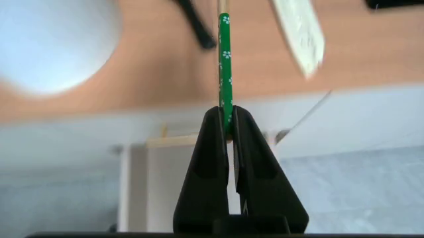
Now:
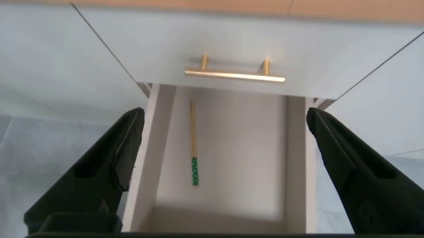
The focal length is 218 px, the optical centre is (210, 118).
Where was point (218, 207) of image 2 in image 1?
out of view
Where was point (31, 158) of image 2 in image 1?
[14, 227]
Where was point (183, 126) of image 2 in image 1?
[164, 171]
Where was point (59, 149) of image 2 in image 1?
[44, 210]
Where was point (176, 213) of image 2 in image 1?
out of view
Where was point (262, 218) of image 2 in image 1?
out of view
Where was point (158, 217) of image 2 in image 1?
out of view
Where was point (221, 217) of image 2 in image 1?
out of view
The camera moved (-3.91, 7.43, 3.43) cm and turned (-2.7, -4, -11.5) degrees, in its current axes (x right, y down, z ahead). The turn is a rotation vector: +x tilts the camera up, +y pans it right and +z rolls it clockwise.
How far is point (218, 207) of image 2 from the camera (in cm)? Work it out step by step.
Match in image 1: out of view, so can't triangulate
Depth by eye ≈ 52.4 cm
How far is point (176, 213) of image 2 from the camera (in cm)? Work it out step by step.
Match in image 1: out of view, so can't triangulate
Depth by eye ≈ 52.6 cm
